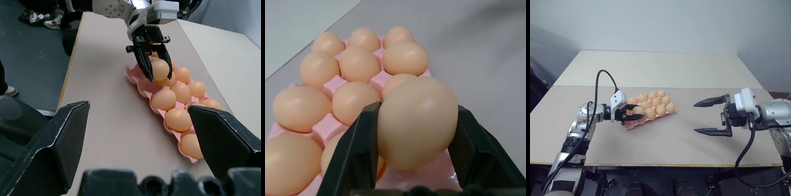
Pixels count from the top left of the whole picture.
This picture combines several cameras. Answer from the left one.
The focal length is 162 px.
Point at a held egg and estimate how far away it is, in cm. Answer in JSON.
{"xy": [160, 70], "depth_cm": 30.0}
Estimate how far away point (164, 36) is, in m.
0.331
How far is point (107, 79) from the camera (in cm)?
35.1
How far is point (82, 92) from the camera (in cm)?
30.9
